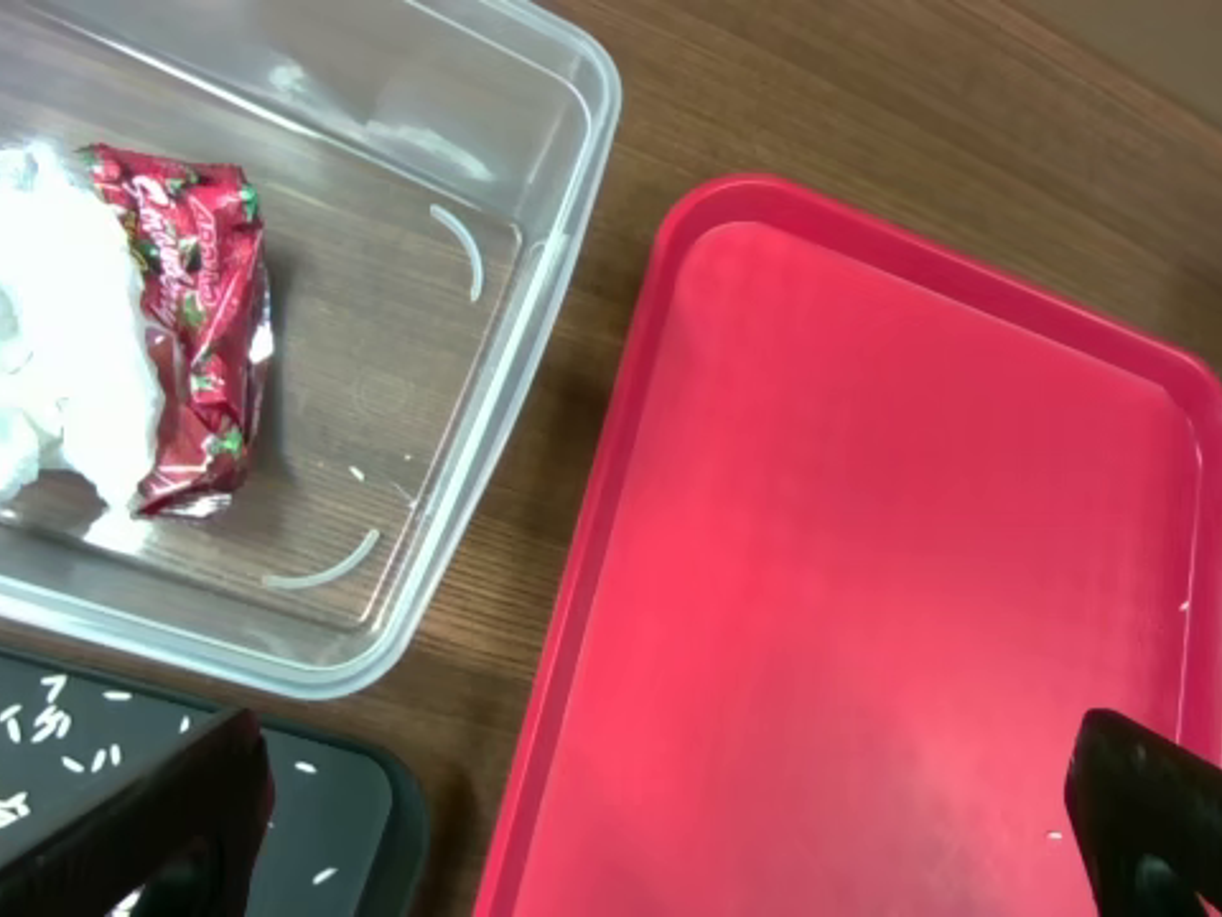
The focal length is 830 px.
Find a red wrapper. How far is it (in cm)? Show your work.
Pixel: (184, 205)
Edge pixels: (168, 160), (220, 508)
Apparent span = sqrt((220 - 168)**2 + (508 - 160)**2) = 352 px
True span ~ 11.0 cm
Depth = focal length * true span / apparent span = 830 * 11.0 / 352 = 25.9 cm
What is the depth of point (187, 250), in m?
0.253
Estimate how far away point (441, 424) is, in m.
0.291
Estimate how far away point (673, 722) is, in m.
0.295
